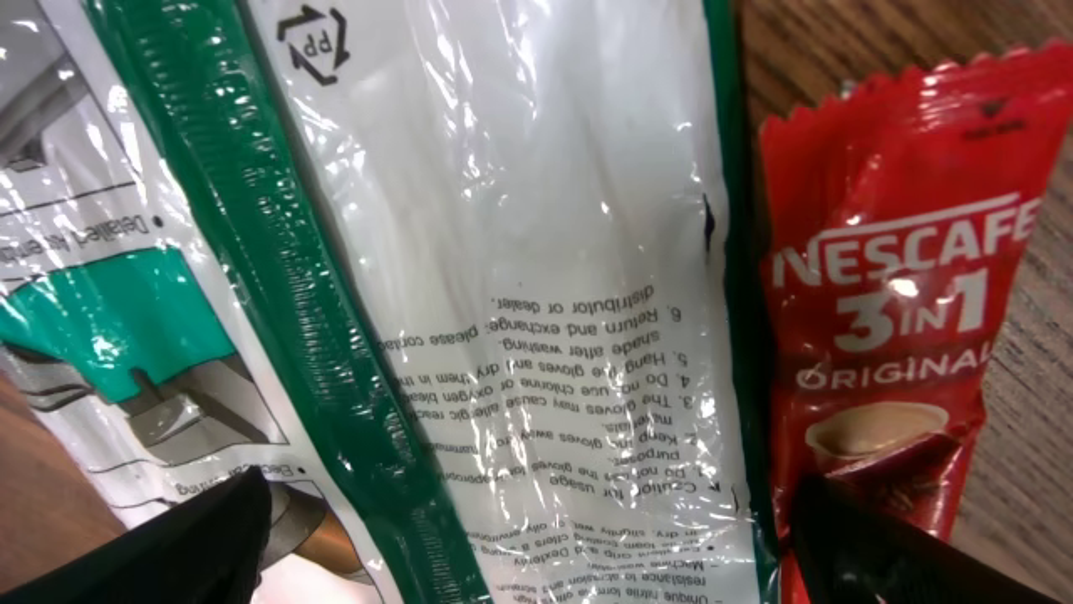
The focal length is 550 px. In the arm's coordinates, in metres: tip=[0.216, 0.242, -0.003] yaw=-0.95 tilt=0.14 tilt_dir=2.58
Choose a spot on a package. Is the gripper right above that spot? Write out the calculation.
Package: at (907, 168)
Going straight down, the gripper lands at: (532, 487)
Error right in the image: about 0.044 m
Error up in the image: about 0.060 m
Image right, in the arm's axes = (cos(yaw), sin(yaw)) = (cos(-0.95), sin(-0.95)) = (0.582, -0.813)
Image up, in the arm's axes = (-sin(yaw), cos(yaw)) = (0.813, 0.582)
Move = error right * image right + error up * image up = 0.044 * (0.582, -0.813) + 0.060 * (0.813, 0.582) = (0.074, -0.001) m
New position = tip + move = (0.216, 0.242) + (0.074, -0.001) = (0.290, 0.241) m
Length of the move = sqrt(0.074^2 + (-0.001)^2) = 0.074 m
Lined up (within 0.02 m)? 0.074 >= 0.02, so no
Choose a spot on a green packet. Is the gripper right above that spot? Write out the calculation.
Green packet: at (463, 161)
Going straight down, the gripper lands at: (532, 487)
Error right in the image: about -0.010 m
Error up in the image: about 0.058 m
Image right, in the arm's axes = (cos(yaw), sin(yaw)) = (cos(-0.95), sin(-0.95)) = (0.582, -0.813)
Image up, in the arm's axes = (-sin(yaw), cos(yaw)) = (0.813, 0.582)
Move = error right * image right + error up * image up = -0.010 * (0.582, -0.813) + 0.058 * (0.813, 0.582) = (0.041, 0.042) m
New position = tip + move = (0.216, 0.242) + (0.041, 0.042) = (0.257, 0.284) m
Length of the move = sqrt(0.041^2 + 0.042^2) = 0.059 m
Lined up (within 0.02 m)? 0.059 >= 0.02, so no
